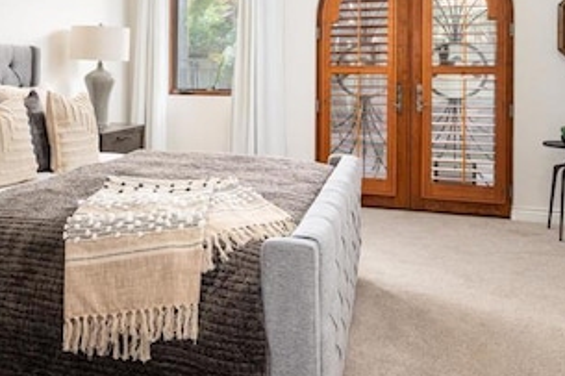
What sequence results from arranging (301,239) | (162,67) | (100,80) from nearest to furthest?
(301,239) < (100,80) < (162,67)

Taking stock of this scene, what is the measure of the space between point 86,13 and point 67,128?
2190 millimetres

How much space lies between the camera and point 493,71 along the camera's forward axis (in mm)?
5378

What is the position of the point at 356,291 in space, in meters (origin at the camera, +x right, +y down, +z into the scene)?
(0.36, 0.52, 3.45)

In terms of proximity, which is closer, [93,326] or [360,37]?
[93,326]

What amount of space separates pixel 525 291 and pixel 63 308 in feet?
8.42

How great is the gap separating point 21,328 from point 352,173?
1.77m

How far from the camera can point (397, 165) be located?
555 centimetres

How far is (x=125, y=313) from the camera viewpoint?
1.77 m

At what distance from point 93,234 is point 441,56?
4.17m

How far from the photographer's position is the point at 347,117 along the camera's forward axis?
18.5ft

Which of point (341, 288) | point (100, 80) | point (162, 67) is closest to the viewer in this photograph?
point (341, 288)

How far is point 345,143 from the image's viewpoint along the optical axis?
565 cm

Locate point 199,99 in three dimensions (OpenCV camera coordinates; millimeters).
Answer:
(-760, -805, 5821)

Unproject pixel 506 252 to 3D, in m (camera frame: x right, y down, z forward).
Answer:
(1.37, 0.40, 4.40)

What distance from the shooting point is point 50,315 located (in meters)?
1.84

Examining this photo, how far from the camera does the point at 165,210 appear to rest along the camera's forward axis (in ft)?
6.45

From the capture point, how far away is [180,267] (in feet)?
5.78

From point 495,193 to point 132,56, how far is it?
3267 millimetres

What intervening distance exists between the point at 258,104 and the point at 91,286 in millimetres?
3905

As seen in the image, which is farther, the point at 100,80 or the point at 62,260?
the point at 100,80

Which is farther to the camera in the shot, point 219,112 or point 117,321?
point 219,112

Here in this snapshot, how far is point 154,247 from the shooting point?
1790 millimetres
